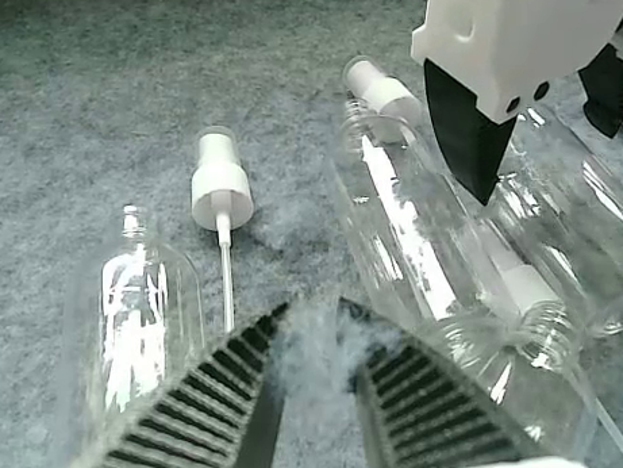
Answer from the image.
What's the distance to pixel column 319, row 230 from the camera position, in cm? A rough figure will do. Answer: about 24 cm
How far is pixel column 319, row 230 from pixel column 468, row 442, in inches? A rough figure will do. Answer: about 6 in
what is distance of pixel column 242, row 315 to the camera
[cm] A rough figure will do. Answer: about 22 cm
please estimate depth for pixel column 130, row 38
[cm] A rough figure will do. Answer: about 31 cm
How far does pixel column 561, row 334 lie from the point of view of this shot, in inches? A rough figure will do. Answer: about 8 in
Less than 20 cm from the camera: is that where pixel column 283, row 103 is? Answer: no
